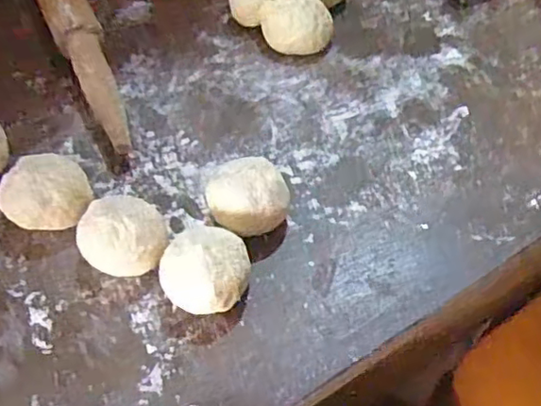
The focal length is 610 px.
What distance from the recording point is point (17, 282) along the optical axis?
44.3 cm

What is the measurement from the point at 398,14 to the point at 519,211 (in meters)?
0.238

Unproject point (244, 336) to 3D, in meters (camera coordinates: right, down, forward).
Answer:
(-0.017, 0.090, 0.406)

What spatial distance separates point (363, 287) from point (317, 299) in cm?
3.4

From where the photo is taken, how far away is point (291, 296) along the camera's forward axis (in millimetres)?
419

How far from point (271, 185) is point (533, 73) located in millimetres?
272

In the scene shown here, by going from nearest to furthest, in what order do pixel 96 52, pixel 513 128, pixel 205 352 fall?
pixel 205 352 < pixel 513 128 < pixel 96 52

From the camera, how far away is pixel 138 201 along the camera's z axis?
1.387 ft

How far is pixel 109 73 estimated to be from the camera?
0.546 m

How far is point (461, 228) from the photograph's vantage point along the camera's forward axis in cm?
44.2

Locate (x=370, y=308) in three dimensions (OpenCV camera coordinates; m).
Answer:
(0.069, 0.072, 0.409)

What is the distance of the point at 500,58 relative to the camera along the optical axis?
1.814 ft

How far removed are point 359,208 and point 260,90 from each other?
14.6 cm

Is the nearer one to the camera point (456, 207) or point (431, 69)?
point (456, 207)

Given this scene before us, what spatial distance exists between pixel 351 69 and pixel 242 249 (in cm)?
22.0

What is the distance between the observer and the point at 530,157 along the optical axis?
480mm

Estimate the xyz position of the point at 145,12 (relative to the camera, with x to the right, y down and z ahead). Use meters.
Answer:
(-0.110, -0.169, 0.613)

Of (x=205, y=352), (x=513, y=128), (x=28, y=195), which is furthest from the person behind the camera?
(x=513, y=128)

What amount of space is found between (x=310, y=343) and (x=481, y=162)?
0.206 metres

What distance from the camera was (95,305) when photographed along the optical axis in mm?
428

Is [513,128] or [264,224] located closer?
[264,224]

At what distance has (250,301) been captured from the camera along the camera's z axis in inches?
16.47

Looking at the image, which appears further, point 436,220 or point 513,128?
point 513,128
